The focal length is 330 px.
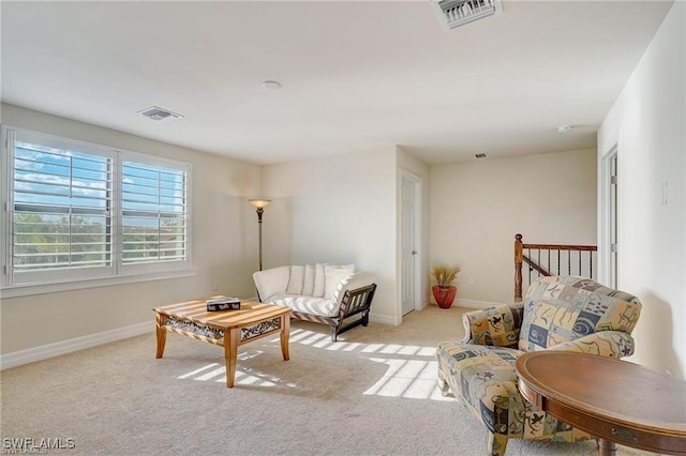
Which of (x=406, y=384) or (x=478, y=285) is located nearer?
(x=406, y=384)

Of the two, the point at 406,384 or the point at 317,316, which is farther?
the point at 317,316

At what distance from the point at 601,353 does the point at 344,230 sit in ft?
11.3

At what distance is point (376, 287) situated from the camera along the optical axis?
4.43m

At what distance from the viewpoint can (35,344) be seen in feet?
10.3

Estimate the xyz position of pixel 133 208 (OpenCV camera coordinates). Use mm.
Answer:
(-2467, -233, 3908)

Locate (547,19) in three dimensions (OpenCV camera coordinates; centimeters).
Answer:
(110, -113, 179)

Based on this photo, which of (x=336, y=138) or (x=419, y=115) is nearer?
(x=419, y=115)

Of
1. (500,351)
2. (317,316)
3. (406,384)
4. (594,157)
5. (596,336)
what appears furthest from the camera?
(594,157)

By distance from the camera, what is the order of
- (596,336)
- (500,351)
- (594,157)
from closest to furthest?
(596,336) → (500,351) → (594,157)

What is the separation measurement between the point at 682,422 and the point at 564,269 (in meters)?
4.41

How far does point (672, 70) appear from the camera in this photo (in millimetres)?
1725

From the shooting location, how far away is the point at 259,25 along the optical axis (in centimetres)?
186

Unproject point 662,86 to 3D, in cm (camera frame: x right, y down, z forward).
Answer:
(180, -80, 187)

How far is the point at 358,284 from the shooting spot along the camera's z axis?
3949mm

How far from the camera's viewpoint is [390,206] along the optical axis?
4.38 m

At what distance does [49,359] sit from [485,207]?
5.75 metres

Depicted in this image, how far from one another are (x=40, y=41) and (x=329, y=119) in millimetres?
2182

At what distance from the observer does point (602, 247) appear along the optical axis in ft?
11.8

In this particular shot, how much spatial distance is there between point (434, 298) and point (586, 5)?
4426 millimetres

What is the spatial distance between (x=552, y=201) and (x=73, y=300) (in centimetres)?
611

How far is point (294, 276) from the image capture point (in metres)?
4.66

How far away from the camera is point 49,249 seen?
323 centimetres
